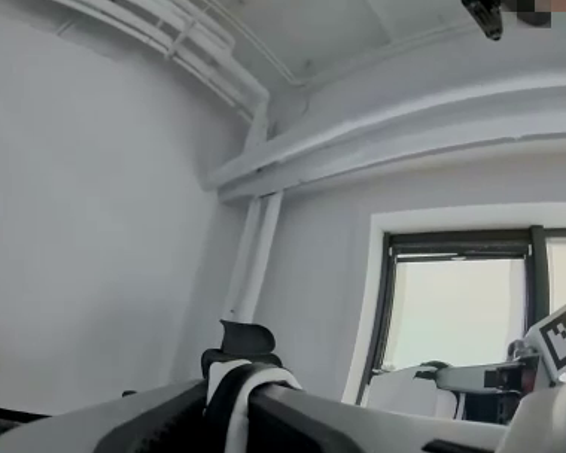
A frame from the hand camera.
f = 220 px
(1) Using depth, how far is the spot at pixel (377, 140) from the spot at pixel (154, 151), in m? Reply in plain English.
Solution: I'd say 1.48 m.
(2) From the viewpoint of this shot, is the spot at pixel (417, 182) under 0.8 m away? (Y/N)
Solution: N
(3) In three-dimensional space, how far apart are the spot at pixel (335, 270) and the spot at pixel (417, 182), in m? Reply in plain English.
Solution: roughly 0.72 m
(4) Looking at this photo, is the spot at pixel (377, 140) or the spot at pixel (335, 270) farther from where the picture was taken? Reply in plain English.
Solution: The spot at pixel (335, 270) is more distant.
(5) Checking: how far is the spot at pixel (23, 212) from my camera right now, in m? Reply in plain English.
Solution: The camera is 0.75 m from the spot at pixel (23, 212).
(6) Depth of the spot at pixel (288, 185) from the viewer, in m? Reply in plain English.
Solution: Its depth is about 1.60 m.
(7) what is distance of the spot at pixel (212, 340) to the camera
I need it in m. Reply in plain English.
Solution: Roughly 1.68 m from the viewpoint.
